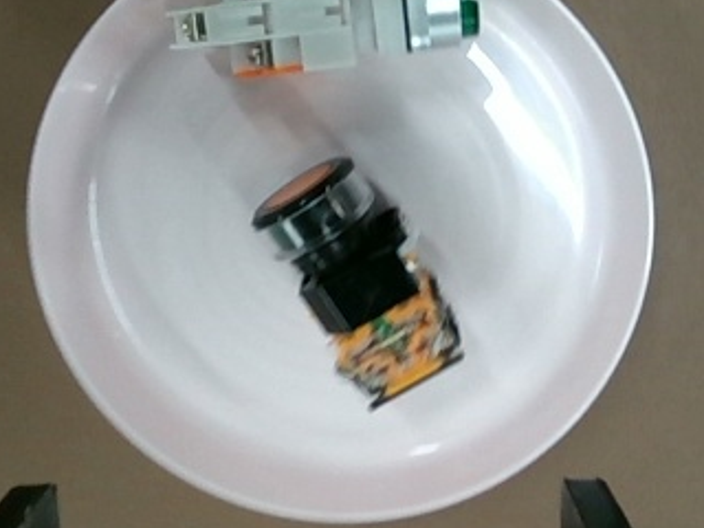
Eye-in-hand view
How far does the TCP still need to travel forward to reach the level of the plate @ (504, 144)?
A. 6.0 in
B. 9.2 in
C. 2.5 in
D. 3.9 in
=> D
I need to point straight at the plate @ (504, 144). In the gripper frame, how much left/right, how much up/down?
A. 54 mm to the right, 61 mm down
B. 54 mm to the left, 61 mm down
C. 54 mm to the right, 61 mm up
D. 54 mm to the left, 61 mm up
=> C
